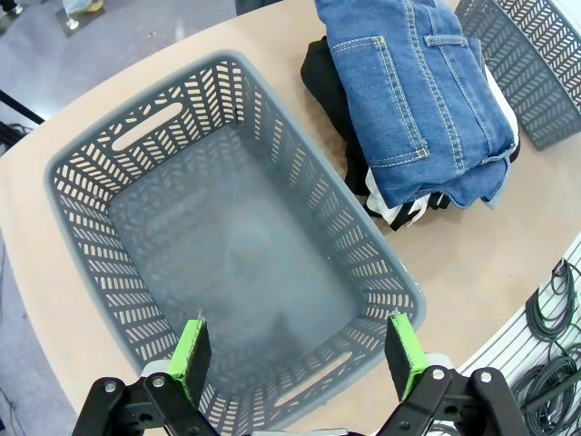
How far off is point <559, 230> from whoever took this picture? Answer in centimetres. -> About 40.8 centimetres.
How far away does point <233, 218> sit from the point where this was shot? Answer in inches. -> About 14.7 inches from the camera.
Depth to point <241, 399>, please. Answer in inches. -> Around 12.7 inches.
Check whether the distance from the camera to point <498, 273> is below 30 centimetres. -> No.
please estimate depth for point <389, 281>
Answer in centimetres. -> The camera is 27.2 centimetres from point <389, 281>.
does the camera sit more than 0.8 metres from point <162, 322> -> No.
